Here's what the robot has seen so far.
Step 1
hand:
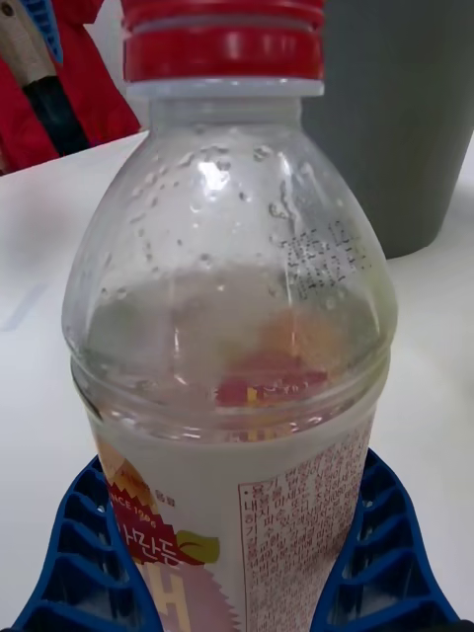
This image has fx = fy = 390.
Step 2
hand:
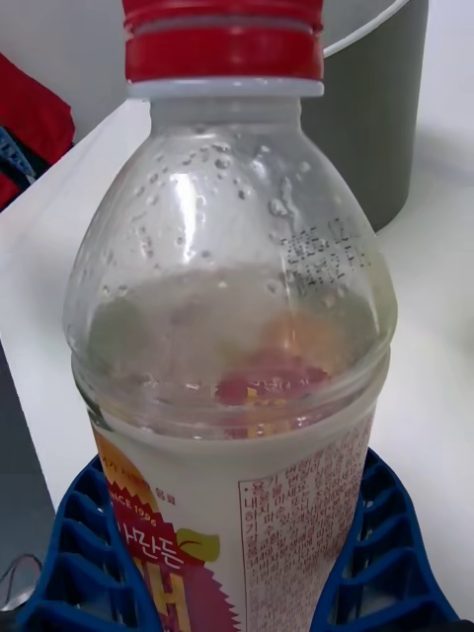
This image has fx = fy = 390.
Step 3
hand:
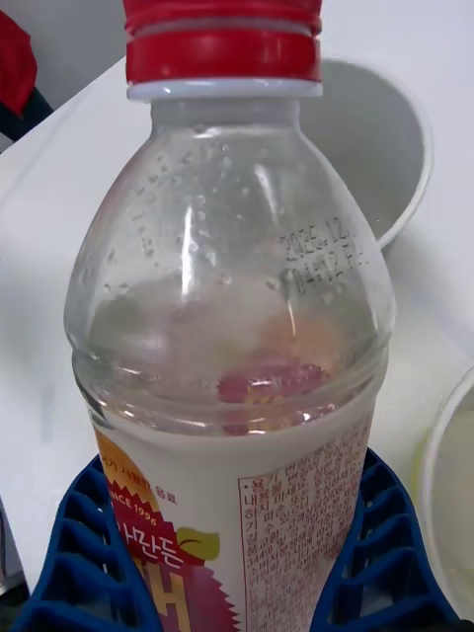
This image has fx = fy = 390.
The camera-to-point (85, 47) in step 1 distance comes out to 1.039 meters.
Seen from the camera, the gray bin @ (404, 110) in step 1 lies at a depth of 0.285 meters.
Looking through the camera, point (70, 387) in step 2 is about 0.501 meters away.
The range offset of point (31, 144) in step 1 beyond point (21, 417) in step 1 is 0.815 meters.
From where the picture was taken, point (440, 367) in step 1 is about 0.289 meters away.
